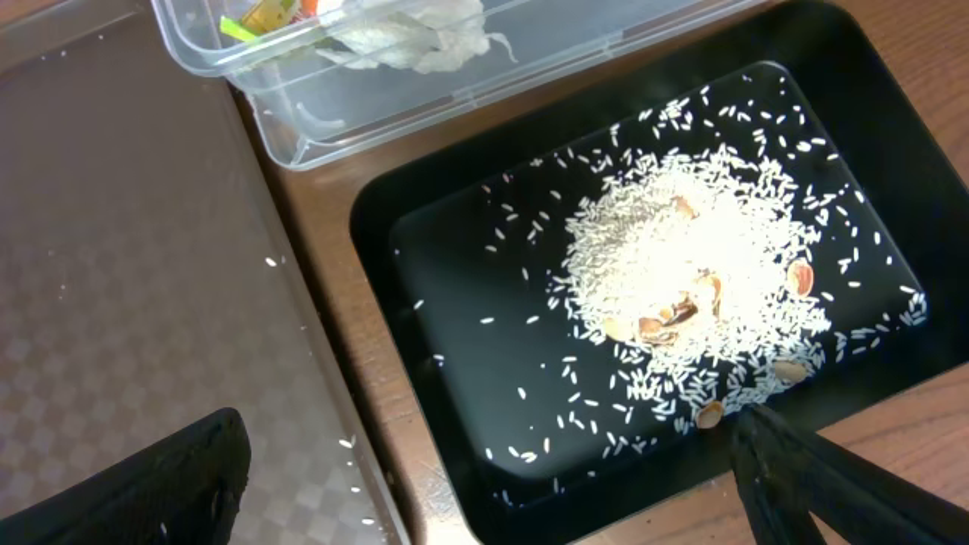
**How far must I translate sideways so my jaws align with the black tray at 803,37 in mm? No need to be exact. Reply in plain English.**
Around 170 mm right.

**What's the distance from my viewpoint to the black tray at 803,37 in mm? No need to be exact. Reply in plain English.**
Around 258 mm.

